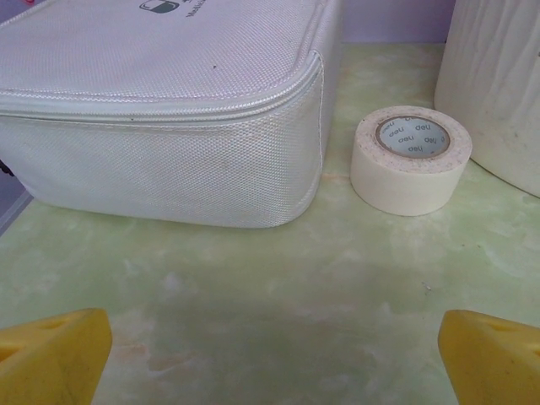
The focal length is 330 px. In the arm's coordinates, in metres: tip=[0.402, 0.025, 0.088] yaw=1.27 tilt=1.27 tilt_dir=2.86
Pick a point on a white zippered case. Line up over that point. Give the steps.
White zippered case: pixel (169, 126)
Where the gripper would land: (285, 381)
Offset right in the image ~ -0.049 m
Offset up in the image ~ 0.087 m
Image right, in the arm's axes = (cos(yaw), sin(yaw)) = (cos(1.27), sin(1.27)) = (0.296, 0.955)
Image up, in the arm's axes = (-sin(yaw), cos(yaw)) = (-0.955, 0.296)
Move = offset right * image right + offset up * image up = -0.049 * (0.296, 0.955) + 0.087 * (-0.955, 0.296) = (-0.098, -0.021) m
Target = tip + move = (0.402, 0.025) + (-0.098, -0.021) = (0.304, 0.004) m
Length of the move = sqrt((-0.098)**2 + (-0.021)**2) = 0.100 m
Already lined up (within 0.02 m)? 0.100 >= 0.02, so no
